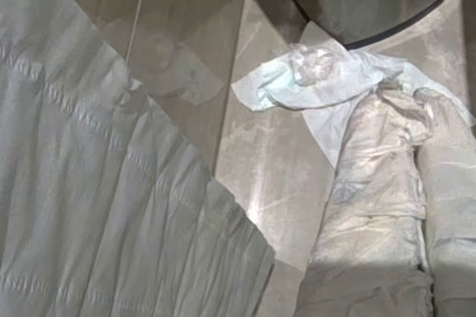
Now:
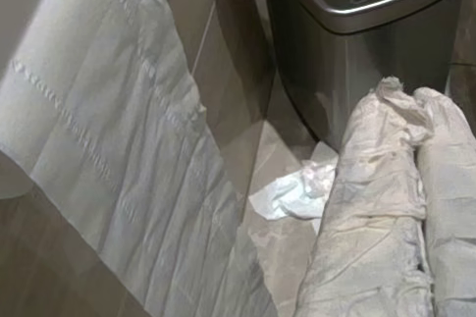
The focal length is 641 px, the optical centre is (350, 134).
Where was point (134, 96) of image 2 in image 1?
[3, 124]
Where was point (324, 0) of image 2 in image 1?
out of view
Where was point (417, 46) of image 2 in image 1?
out of view
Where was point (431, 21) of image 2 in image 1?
out of view
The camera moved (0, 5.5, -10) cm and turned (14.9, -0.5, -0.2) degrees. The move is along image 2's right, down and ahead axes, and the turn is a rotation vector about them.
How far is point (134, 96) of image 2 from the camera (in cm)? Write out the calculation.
Match in image 1: (3, 124)
Lens distortion: small
Without the rotation = (3, 124) rotated by (-14.9, 0.5, 0.2) degrees = (0, 292)
Shift in y = 292 - 96 = 196 px
Pixels from centre = 292 - 134 = 158 px
Depth = (focal length * move down - pixels from centre * move ahead) / shift = (641 * 5.5 - 158 * (-10)) / 196 = (3525.5 - (-1580)) / 196 = 5105.5 / 196 = 26.0 cm
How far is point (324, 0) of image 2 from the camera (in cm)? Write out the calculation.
Match in image 1: out of view, so can't triangulate
Estimated depth ~ 62.0 cm
